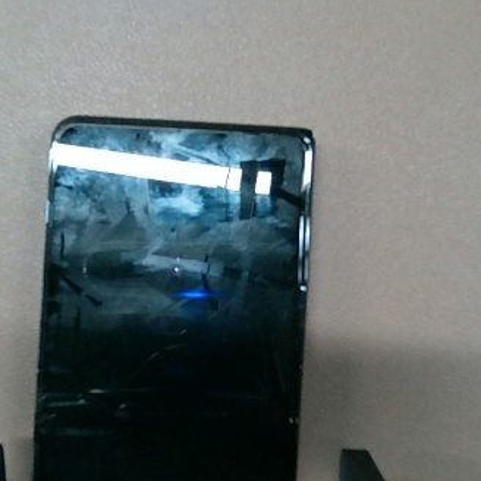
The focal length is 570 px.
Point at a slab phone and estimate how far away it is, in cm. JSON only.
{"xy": [175, 373], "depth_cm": 15.2}
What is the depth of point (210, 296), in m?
0.152
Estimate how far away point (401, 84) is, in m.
0.166
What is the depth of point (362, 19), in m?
0.166
